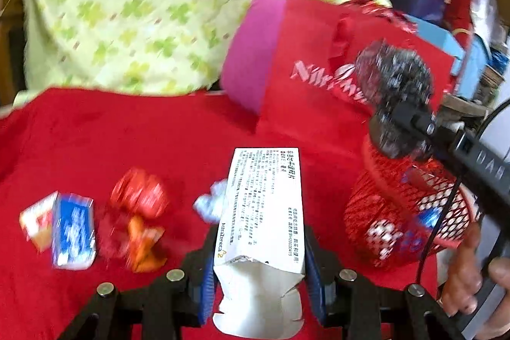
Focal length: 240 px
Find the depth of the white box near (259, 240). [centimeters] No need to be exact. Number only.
10
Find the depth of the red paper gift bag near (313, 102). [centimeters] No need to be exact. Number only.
45
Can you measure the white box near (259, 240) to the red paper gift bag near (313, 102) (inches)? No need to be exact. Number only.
16
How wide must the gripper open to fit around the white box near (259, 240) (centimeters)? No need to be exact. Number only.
4
